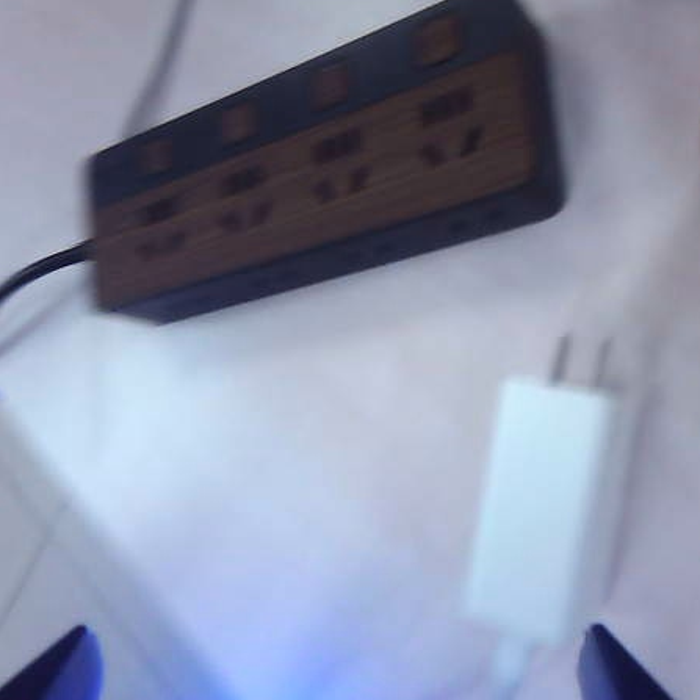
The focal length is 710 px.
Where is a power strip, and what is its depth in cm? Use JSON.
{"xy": [406, 143], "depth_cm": 23.5}
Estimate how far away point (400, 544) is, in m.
0.257
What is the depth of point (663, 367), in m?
0.222
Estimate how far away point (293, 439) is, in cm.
28.2
